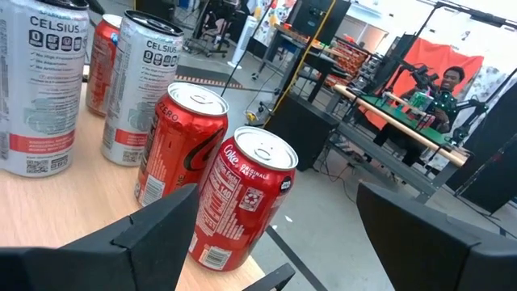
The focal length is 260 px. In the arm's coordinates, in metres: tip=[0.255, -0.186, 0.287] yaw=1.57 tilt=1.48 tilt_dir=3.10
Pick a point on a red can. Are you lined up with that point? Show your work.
Red can: at (243, 203)
Spot straight below the gripper: below the image
Error right in the image ≈ 0.003 m
Error up in the image ≈ 0.061 m
Image right, in the arm's axes = (cos(yaw), sin(yaw)) = (cos(1.57), sin(1.57)) = (0.001, 1.000)
Image up, in the arm's axes = (-sin(yaw), cos(yaw)) = (-1.000, 0.001)
Move = error right × image right + error up × image up = 0.003 × (0.001, 1.000) + 0.061 × (-1.000, 0.001) = (-0.061, 0.003) m
Goal = tip + move = (0.255, -0.186) + (-0.061, 0.003) = (0.194, -0.183) m
Length of the move = √((-0.061)² + 0.003²) = 0.061 m
Lined up (within 0.02 m)? 0.061 ≥ 0.02, so no
